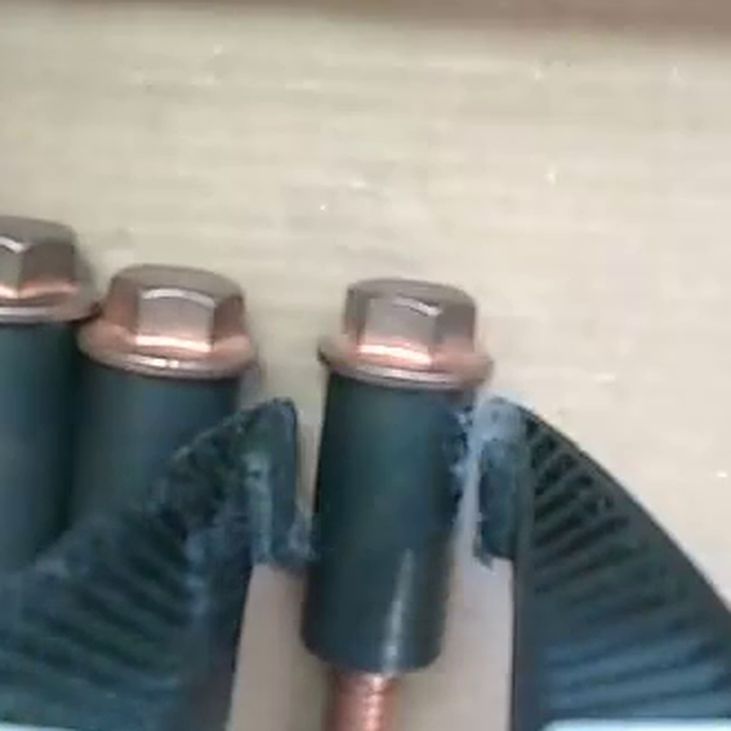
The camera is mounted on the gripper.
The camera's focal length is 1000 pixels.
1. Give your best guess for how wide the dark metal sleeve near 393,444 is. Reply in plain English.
I'd say 0.016 m.
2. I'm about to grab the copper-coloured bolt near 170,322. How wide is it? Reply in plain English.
Close to 0.017 m.
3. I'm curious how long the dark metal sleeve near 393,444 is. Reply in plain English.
Approximately 0.034 m.
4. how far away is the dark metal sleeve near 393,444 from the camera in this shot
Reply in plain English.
Maybe 0.115 m.
